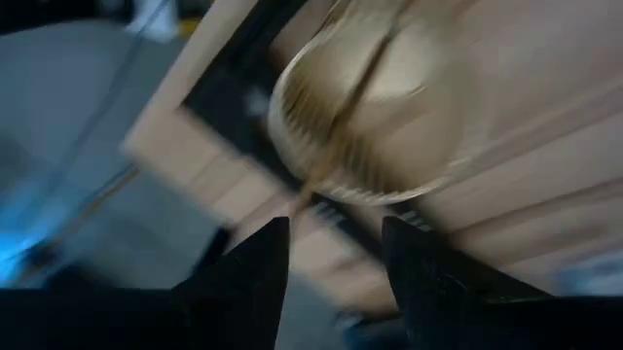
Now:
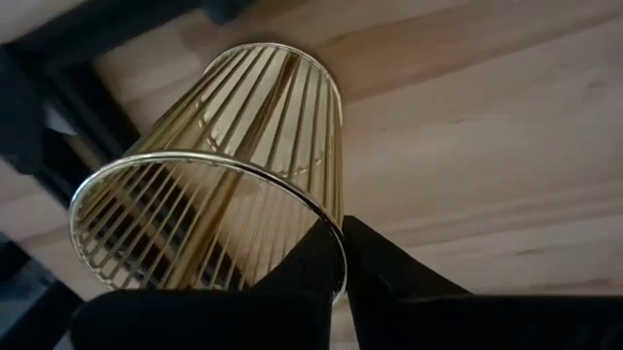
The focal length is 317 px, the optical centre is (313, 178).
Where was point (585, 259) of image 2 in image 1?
out of view
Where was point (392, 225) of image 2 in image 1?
[570, 101]
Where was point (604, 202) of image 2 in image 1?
out of view
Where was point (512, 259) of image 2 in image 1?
out of view
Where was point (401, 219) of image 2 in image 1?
[580, 91]
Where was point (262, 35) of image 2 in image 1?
out of view
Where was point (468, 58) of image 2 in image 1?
out of view
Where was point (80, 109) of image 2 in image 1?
[271, 86]
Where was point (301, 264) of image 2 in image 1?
on the gripper
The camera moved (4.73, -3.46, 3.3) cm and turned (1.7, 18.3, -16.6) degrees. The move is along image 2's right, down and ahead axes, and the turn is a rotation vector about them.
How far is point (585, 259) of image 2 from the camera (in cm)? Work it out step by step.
In image 1: out of view, so can't triangulate
Depth by eye ~ 20.5 cm
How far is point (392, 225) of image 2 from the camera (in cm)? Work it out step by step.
In image 1: (570, 101)
Lens distortion: small
With the camera's turn undone = (570, 101) rotated by (-1.7, -18.3, 16.6) degrees = (441, 173)
Parallax in y = 173 - 225 = -52 px
Pixels from centre = 173 - 178 = -5 px
Depth = (focal length * move down - pixels from centre * move ahead) / parallax = (317 * (-3.46) - (-5) * 3.3) / (-52) = (-1096.82 - (-16.5)) / (-52) = -1080.32 / (-52) = 20.8 cm
